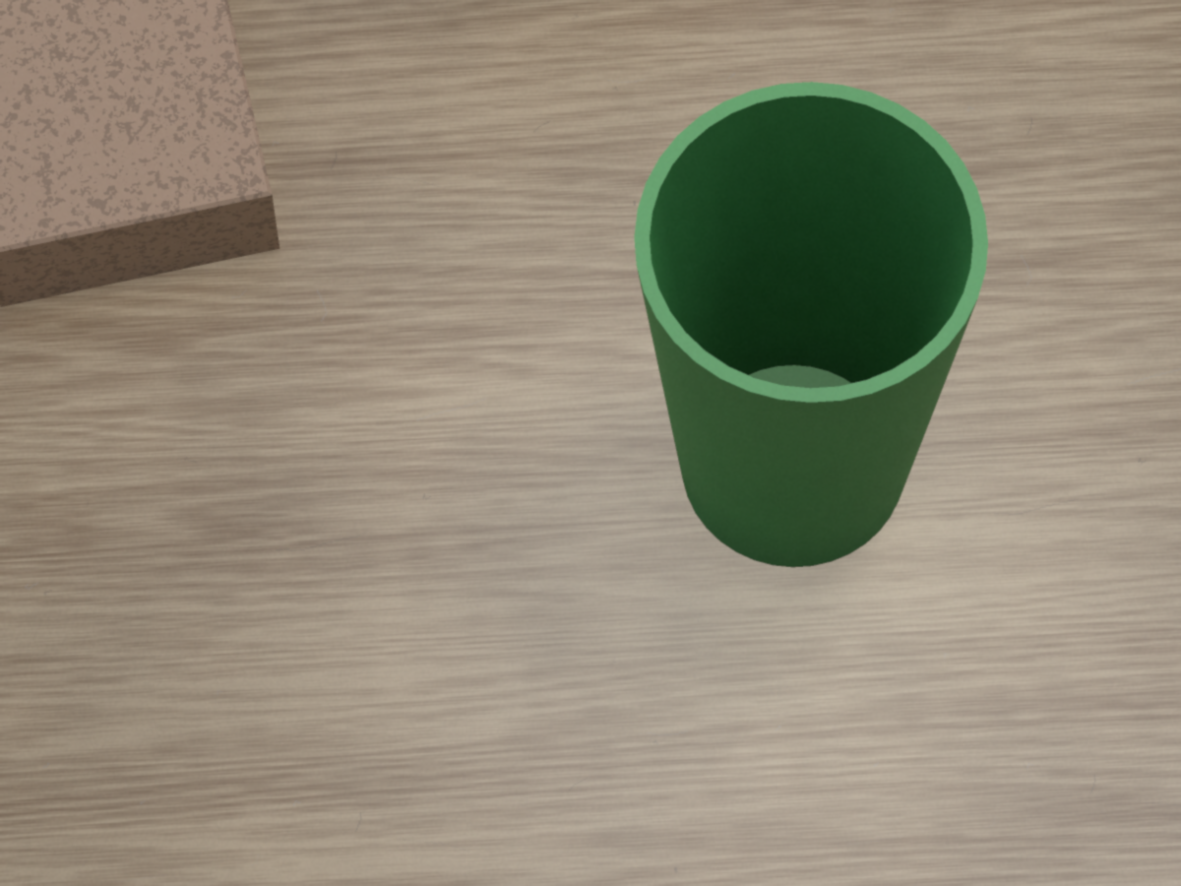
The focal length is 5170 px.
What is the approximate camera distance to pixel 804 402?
100.2 cm

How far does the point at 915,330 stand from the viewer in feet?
3.531

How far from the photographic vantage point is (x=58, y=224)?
3.643ft

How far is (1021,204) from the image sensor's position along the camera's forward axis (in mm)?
1143

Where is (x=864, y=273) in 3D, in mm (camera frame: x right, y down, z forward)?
(57, -36, 1081)

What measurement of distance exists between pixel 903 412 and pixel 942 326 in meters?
0.030

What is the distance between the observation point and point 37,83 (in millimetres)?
1124

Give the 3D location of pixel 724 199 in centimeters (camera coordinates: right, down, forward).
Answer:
(2.7, -5.0, 105.3)

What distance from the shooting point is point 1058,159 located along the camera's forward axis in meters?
1.147

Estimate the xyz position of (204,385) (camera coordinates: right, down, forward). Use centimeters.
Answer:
(-8.4, -1.3, 112.7)

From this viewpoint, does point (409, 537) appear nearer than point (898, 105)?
No

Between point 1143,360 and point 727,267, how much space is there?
107mm

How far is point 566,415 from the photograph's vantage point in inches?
44.24

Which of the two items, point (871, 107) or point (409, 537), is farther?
point (409, 537)

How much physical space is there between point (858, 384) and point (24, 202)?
21.0 cm

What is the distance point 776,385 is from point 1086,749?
13.6 cm

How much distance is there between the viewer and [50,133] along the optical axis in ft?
3.671

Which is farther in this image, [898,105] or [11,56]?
[11,56]

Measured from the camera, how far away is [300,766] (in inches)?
43.01

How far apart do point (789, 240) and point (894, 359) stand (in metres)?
0.039

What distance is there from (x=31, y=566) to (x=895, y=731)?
0.618ft
